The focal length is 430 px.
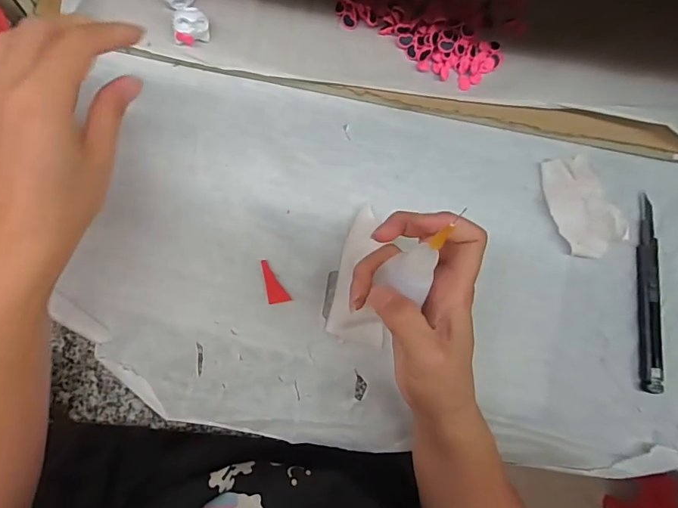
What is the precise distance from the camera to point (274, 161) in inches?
12.95

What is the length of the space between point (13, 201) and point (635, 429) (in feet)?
1.476

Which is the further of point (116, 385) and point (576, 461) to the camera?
point (576, 461)

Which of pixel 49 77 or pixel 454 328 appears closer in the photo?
pixel 49 77

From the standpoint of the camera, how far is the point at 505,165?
36.2cm

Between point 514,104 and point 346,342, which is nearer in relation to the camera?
point 346,342

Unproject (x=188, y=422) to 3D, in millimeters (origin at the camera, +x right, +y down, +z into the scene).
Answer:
(-108, 120, 297)

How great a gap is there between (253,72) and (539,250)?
264 mm

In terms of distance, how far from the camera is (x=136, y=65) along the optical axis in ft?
1.030

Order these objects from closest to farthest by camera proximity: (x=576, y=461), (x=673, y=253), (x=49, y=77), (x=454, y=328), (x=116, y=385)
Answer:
(x=49, y=77), (x=454, y=328), (x=116, y=385), (x=576, y=461), (x=673, y=253)

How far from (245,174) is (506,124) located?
0.214 m

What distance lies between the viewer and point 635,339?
36.8 centimetres

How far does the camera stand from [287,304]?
314 mm

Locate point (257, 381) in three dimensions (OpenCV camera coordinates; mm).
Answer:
(-60, 92, 307)

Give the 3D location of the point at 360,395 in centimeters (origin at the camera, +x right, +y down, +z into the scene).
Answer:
(1.5, 10.6, 32.1)

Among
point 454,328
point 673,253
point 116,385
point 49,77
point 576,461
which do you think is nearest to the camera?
point 49,77

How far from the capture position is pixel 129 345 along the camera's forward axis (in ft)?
0.964

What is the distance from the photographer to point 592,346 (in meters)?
0.362

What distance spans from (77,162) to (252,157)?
0.148 metres

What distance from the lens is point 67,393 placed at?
0.935 feet

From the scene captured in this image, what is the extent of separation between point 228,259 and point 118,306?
0.084 m

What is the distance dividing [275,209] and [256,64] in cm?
11.0

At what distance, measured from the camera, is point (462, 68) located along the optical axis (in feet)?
1.137
